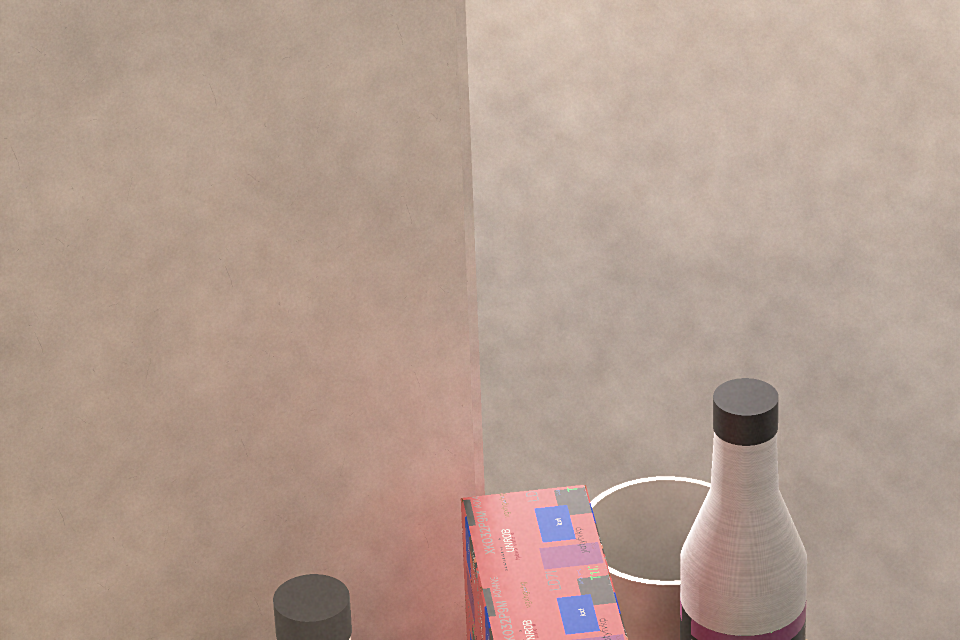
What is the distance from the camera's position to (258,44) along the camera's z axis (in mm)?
1407

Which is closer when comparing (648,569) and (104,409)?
(104,409)

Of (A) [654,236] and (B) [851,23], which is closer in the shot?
(B) [851,23]

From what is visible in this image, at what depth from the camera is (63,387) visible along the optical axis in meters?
1.436

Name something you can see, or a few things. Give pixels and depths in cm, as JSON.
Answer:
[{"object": "bottle", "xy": [743, 531], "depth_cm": 155.2}]

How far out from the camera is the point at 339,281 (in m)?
1.492

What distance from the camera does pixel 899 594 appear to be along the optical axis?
2.094 metres

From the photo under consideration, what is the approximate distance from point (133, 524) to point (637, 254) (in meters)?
0.611

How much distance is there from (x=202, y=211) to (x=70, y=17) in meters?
0.121

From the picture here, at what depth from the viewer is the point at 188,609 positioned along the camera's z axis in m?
1.535

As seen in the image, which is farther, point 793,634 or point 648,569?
point 648,569

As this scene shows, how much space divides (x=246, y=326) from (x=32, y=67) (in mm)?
180

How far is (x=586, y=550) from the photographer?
4.916ft

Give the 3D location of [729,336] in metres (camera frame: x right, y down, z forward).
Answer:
(0.152, 0.010, 2.040)

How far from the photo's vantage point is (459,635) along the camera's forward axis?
5.377 ft

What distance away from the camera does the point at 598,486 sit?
2.145m

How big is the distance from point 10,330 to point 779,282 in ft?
2.318

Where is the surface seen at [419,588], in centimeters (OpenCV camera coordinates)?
(-2.9, 12.9, 160.9)
